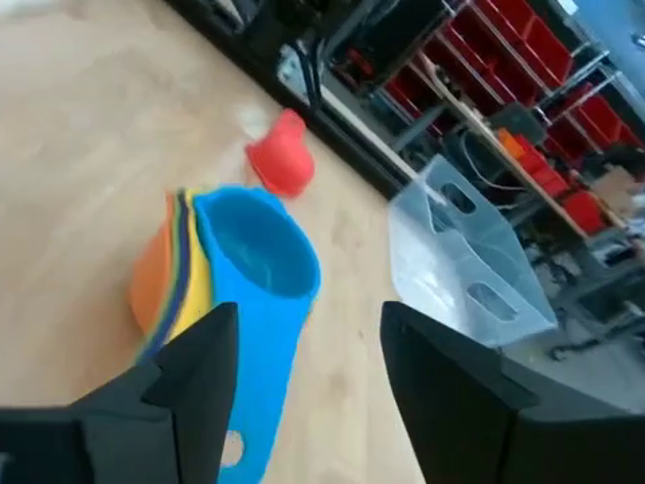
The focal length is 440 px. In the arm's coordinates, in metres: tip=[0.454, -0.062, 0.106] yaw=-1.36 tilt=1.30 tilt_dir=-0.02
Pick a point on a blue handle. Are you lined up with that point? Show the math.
Blue handle: at (254, 390)
Where the gripper would land if lowered vertically: (117, 462)
Error right in the picture: about 0.025 m
Error up in the picture: about 0.014 m
Picture right, in the arm's axes = (cos(yaw), sin(yaw)) = (cos(-1.36), sin(-1.36)) = (0.209, -0.978)
Picture up, in the arm's axes = (-sin(yaw), cos(yaw)) = (0.978, 0.209)
Move = error right * picture right + error up * picture up = 0.025 * (0.209, -0.978) + 0.014 * (0.978, 0.209) = (0.019, -0.022) m
New position = tip + move = (0.454, -0.062) + (0.019, -0.022) = (0.473, -0.084) m
Distance to move = sqrt(0.019^2 + (-0.022)^2) = 0.029 m
Lined up (within 0.02 m)? 0.029 >= 0.02, so no
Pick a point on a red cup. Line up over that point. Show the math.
Red cup: at (282, 159)
Where the gripper would land if lowered vertically: (117, 462)
Error right in the picture: about 0.064 m
Error up in the picture: about 0.249 m
Picture right, in the arm's axes = (cos(yaw), sin(yaw)) = (cos(-1.36), sin(-1.36)) = (0.209, -0.978)
Picture up, in the arm's axes = (-sin(yaw), cos(yaw)) = (0.978, 0.209)
Move = error right * picture right + error up * picture up = 0.064 * (0.209, -0.978) + 0.249 * (0.978, 0.209) = (0.257, -0.011) m
New position = tip + move = (0.454, -0.062) + (0.257, -0.011) = (0.711, -0.073) m
Distance to move = sqrt(0.257^2 + (-0.011)^2) = 0.257 m
Lined up already (within 0.02 m)? 0.257 >= 0.02, so no
